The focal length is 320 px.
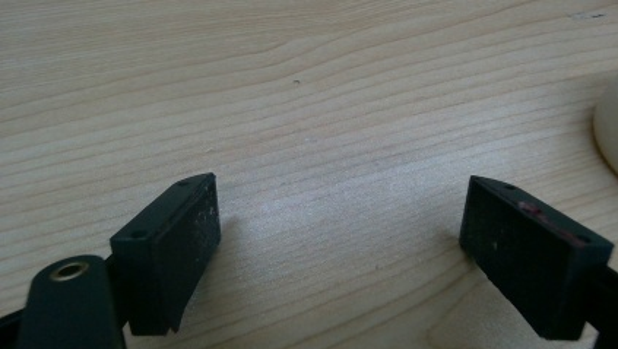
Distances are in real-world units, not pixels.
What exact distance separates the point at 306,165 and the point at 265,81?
45mm

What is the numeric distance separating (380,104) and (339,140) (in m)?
0.03

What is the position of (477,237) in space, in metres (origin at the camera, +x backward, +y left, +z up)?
(-0.084, -0.045, -0.017)

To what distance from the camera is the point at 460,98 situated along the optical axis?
130 mm

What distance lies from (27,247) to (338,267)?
9.9 centimetres

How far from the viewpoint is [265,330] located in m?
0.09

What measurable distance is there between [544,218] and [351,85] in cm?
8.8

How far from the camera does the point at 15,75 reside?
0.443 ft

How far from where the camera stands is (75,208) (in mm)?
107

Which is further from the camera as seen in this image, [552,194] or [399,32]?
[399,32]

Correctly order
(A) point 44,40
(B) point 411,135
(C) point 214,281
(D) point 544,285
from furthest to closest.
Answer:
1. (A) point 44,40
2. (B) point 411,135
3. (C) point 214,281
4. (D) point 544,285

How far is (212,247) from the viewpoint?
95 mm

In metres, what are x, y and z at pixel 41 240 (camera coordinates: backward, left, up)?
(-0.101, 0.086, -0.021)

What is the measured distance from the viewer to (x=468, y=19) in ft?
0.51

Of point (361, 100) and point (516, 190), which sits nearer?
point (516, 190)

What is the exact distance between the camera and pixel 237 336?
0.09m

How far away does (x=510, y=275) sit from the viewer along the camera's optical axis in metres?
0.07

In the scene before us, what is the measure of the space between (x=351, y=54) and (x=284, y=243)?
90 millimetres

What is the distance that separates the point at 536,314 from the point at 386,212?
0.05 metres

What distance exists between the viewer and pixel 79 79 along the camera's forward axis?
0.13 meters

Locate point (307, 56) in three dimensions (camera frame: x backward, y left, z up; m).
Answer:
(-0.142, 0.001, 0.053)

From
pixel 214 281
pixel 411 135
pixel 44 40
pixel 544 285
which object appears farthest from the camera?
pixel 44 40
